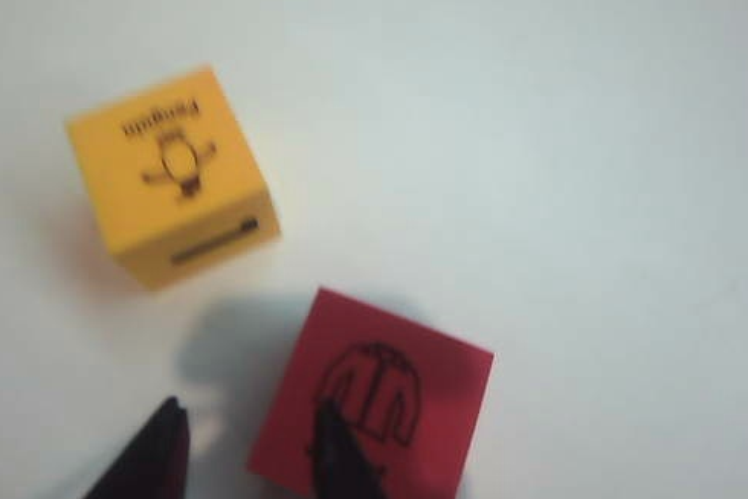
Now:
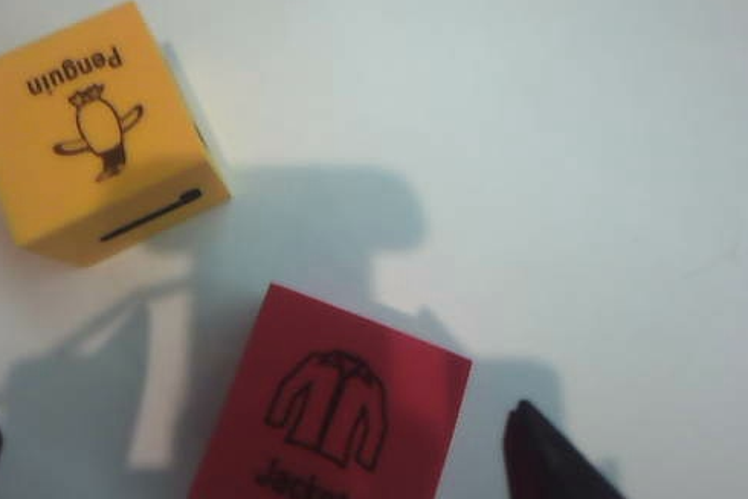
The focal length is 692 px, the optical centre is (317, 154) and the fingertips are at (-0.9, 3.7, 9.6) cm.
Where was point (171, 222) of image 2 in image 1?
[230, 252]
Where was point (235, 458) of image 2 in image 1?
[288, 433]
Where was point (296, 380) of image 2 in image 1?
[341, 368]
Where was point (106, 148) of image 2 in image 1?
[184, 178]
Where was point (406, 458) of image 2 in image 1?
[437, 436]
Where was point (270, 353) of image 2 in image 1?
[319, 342]
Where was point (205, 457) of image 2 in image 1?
[262, 430]
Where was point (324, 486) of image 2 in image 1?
[366, 457]
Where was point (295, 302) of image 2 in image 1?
[340, 303]
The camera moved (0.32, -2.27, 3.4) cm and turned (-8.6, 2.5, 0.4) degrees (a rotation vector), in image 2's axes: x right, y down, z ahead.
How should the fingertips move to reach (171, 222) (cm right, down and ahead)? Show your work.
In image 1: (230, 252)
Lens distortion: small
Corrected for the turn = (230, 252) rotated by (8.6, -2.5, -0.4) degrees = (200, 148)
Shift in y = 148 - 222 = -74 px
Pixels from centre = 148 - 154 = -6 px
Depth = (focal length · move down - pixels from centre · move ahead) / shift = (692 · (-2.27) - (-6) · 3.4) / (-74) = (-1570.84 - (-20.4)) / (-74) = -1550.44 / (-74) = 21.0 cm
Right of the camera = (x - centre x) · depth / focal length = (171 - 317) · 21.0 / 692 = -4.4 cm
Down from the camera = (y - centre y) · depth / focal length = (222 - 154) · 21.0 / 692 = 2.1 cm
Offset = (right, down, depth) - fingertips = (-4.4, 2.1, 21.0) - (-0.9, 3.7, 9.6) = (-3.5, -1.6, 11.4) cm
Would the fingertips close on that exact spot? no
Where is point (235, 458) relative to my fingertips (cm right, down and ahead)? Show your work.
In image 1: (288, 433)
Lens distortion: small
Corrected for the turn = (288, 433) rotated by (8.6, -2.5, -0.4) degrees = (261, 319)
Shift in y = 319 - 458 = -139 px
Pixels from centre = 319 - 154 = 165 px
Depth = (focal length · move down - pixels from centre · move ahead) / shift = (692 · (-2.27) - 165 · 3.4) / (-139) = (-1570.84 - 561) / (-139) = -2131.84 / (-139) = 15.3 cm
Right of the camera = (x - centre x) · depth / focal length = (235 - 317) · 15.3 / 692 = -1.8 cm
Down from the camera = (y - centre y) · depth / focal length = (458 - 154) · 15.3 / 692 = 6.7 cm
Offset = (right, down, depth) - fingertips = (-1.8, 6.7, 15.3) - (-0.9, 3.7, 9.6) = (-0.9, 3.0, 5.7) cm
Would the fingertips close on that exact spot? no
